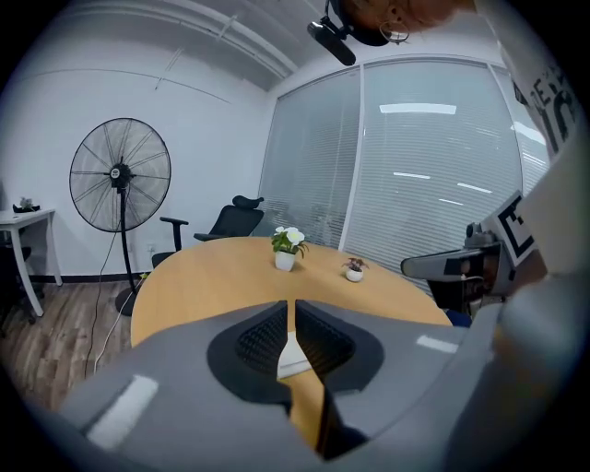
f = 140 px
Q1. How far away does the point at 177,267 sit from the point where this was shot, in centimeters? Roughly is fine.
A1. around 34 centimeters

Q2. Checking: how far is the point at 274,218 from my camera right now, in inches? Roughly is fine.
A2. around 56 inches

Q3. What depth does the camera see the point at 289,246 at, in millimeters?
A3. around 451 millimeters

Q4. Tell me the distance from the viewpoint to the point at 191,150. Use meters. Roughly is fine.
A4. around 1.11 meters

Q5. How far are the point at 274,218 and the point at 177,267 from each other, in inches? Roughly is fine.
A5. around 44 inches

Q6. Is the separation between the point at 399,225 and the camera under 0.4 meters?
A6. no

